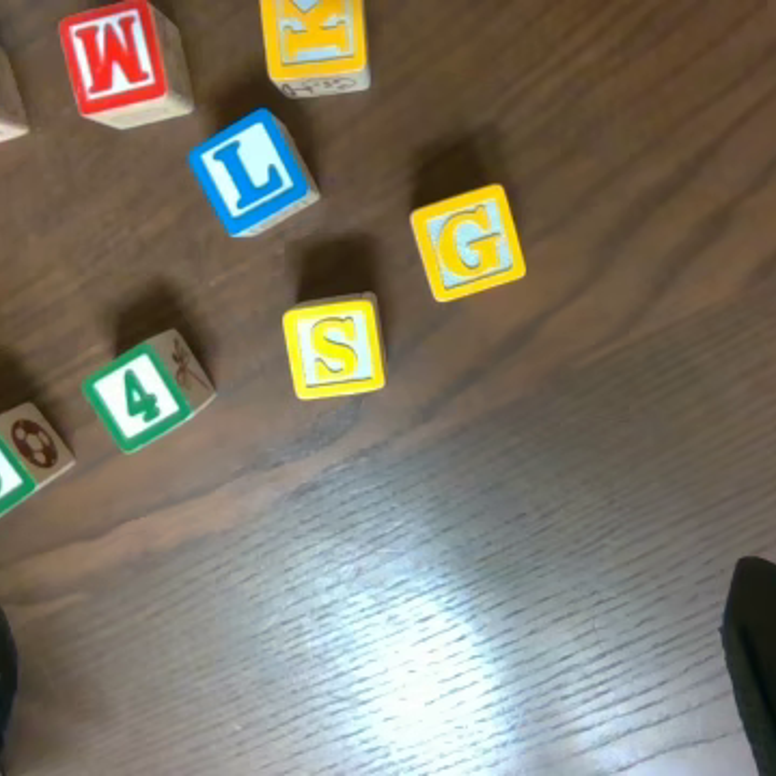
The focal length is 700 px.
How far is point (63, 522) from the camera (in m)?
0.284
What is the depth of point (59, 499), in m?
0.282
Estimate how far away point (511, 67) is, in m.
0.234
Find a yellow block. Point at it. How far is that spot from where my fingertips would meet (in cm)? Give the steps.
Where the fingertips would meet: at (345, 641), depth ≈ 9.5 cm
Yellow block: at (313, 39), depth ≈ 21.0 cm
Forward = object depth - fingertip depth = 21.0 - 9.5 = 11.5 cm
Right of the fingertips ≈ -1.0 cm
Down from the fingertips ≈ -13.9 cm
Straight-line distance = sqrt(forward^2 + right^2 + down^2) = sqrt(11.5^2 + (-1.0)^2 + (-13.9)^2) = 18.1 cm
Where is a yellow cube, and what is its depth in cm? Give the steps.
Position in the image: (466, 227)
Edge pixels: (421, 258), (516, 229)
Span in pixels = sqrt((516 - 421)^2 + (258 - 229)^2) = 99 px
True span ≈ 3.0 cm
Distance = focal length * true span / span in pixels = 700 * 3.0 / 99 = 21.2 cm
